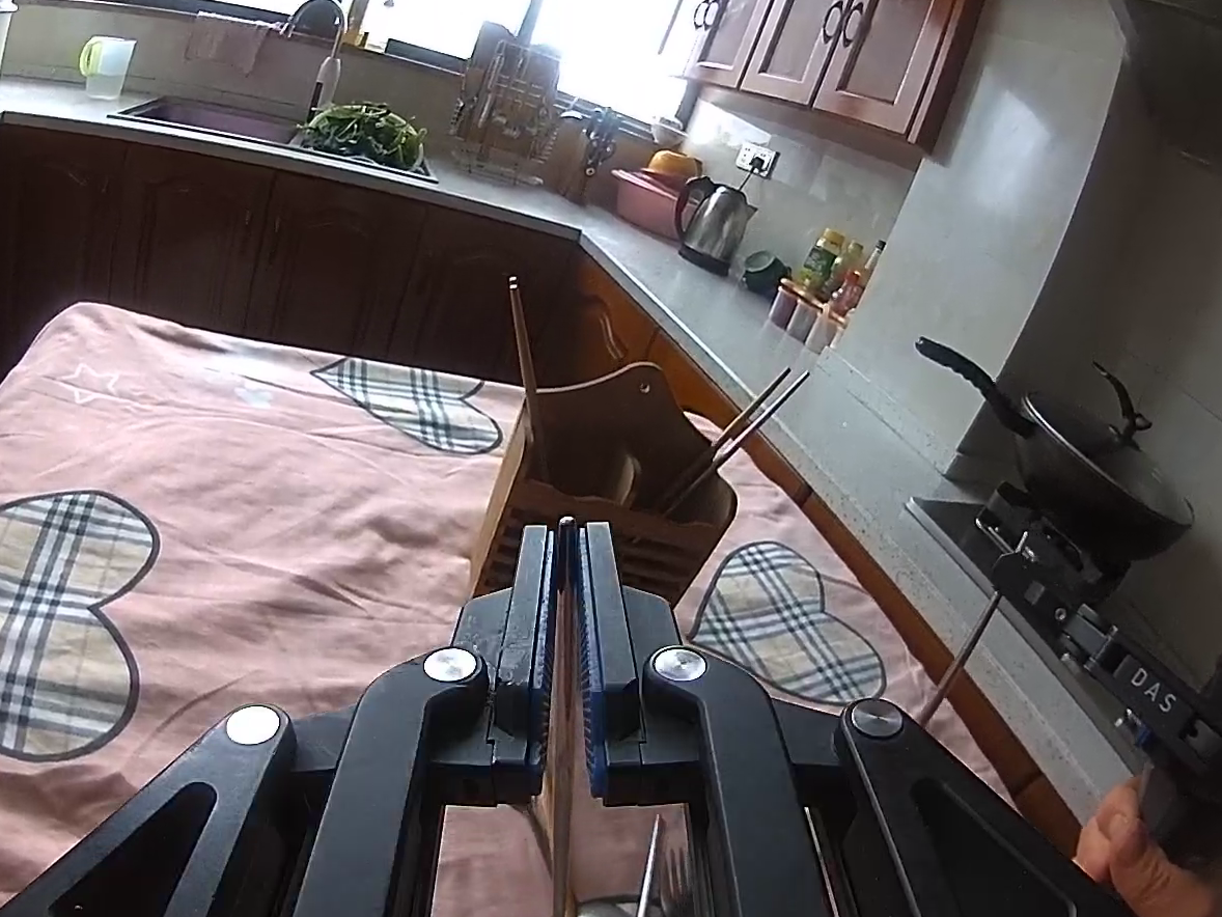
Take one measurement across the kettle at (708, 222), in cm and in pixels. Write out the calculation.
Actual span ≈ 19.8 cm
Endpoints: (676, 207), (742, 238)
Span in the image = sqrt((742 - 676)^2 + (238 - 207)^2) = 73 px
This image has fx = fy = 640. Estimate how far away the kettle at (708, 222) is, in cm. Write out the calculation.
Distance from the camera = focal length * actual span / span in the image = 640 * 19.8 / 73 = 173.6 cm
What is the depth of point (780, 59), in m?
1.330
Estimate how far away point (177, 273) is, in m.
1.261
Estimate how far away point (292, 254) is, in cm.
132.6
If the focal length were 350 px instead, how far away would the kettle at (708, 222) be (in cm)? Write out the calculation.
Distance from the camera = focal length * actual span / span in the image = 350 * 19.8 / 73 = 94.9 cm
